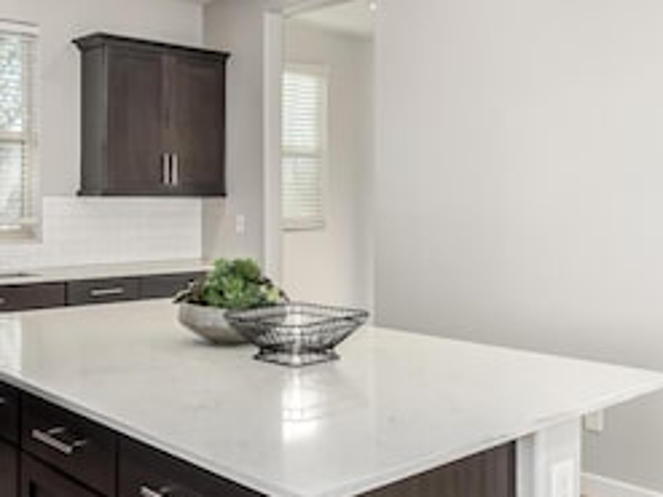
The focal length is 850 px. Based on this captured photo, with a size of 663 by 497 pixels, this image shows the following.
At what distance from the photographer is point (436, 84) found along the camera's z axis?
172 inches

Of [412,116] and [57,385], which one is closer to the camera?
[57,385]

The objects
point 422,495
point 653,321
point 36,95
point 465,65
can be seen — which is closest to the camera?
point 422,495

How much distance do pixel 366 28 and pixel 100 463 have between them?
5827 mm

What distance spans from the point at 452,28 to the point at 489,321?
1477mm

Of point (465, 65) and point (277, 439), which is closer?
point (277, 439)

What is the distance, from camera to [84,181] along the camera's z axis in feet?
17.6

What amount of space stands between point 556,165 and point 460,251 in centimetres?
70

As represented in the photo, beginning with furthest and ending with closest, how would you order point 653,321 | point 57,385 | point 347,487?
point 653,321
point 57,385
point 347,487

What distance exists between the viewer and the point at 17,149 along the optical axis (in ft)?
17.0

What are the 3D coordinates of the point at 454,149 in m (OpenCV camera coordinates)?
(0.62, -0.51, 4.29)

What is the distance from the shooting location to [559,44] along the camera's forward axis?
3817 mm

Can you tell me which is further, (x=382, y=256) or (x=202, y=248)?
(x=202, y=248)

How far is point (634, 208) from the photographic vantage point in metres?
3.59

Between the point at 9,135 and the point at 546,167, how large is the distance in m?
3.19

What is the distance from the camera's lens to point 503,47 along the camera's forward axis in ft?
13.3

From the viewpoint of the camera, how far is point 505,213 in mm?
4078

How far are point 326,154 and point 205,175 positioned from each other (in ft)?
5.35

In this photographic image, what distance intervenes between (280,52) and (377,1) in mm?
1131

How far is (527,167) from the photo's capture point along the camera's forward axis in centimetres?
397

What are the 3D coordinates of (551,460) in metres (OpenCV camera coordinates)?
(0.46, 0.43, 1.82)

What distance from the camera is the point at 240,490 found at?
1437 millimetres

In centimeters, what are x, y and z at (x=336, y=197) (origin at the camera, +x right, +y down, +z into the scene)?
(4, -45, 730)
